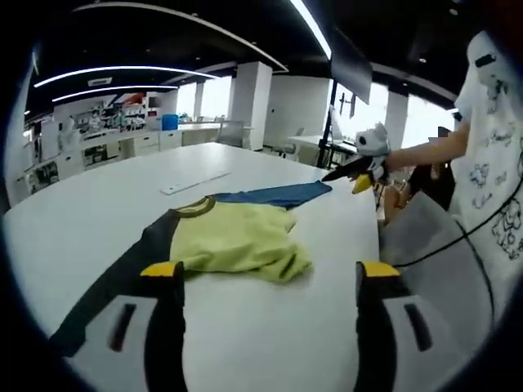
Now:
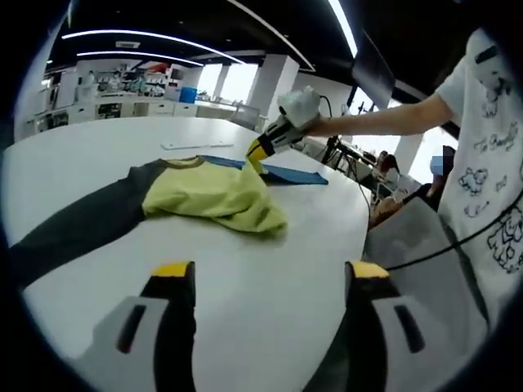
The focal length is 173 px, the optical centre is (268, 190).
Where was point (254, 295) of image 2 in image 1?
[303, 327]
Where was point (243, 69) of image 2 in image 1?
[217, 83]
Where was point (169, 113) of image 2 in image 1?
[155, 144]
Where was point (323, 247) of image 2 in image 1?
[346, 263]
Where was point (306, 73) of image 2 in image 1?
[281, 75]
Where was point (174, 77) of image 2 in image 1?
[152, 105]
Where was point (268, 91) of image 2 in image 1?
[247, 101]
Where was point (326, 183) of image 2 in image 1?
[330, 189]
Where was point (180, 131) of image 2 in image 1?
[174, 169]
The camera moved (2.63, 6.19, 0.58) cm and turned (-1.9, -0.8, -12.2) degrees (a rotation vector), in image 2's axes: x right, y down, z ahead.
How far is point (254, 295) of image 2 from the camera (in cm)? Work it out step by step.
Match in image 1: (303, 327)
Lens distortion: too large to triangulate
Estimated depth: about 17.4 cm
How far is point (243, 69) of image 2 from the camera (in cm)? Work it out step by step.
Match in image 1: (217, 83)
Lens distortion: too large to triangulate
Estimated depth: about 509.8 cm
